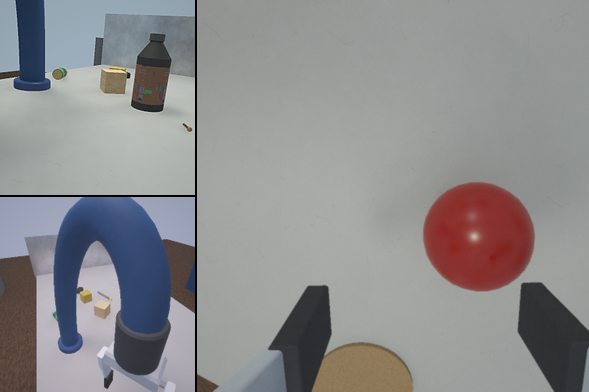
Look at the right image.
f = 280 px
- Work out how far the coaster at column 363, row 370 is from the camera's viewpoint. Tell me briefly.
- 23.5 centimeters or so.
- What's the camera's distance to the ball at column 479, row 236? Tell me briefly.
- The ball at column 479, row 236 sits about 14.4 centimeters away.
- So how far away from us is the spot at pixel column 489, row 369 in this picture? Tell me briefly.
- 23.6 centimeters from the camera.
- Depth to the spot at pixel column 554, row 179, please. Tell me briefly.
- That's 20.0 centimeters.
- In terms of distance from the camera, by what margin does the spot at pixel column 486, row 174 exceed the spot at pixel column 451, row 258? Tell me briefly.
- 5.0 centimeters more distance.
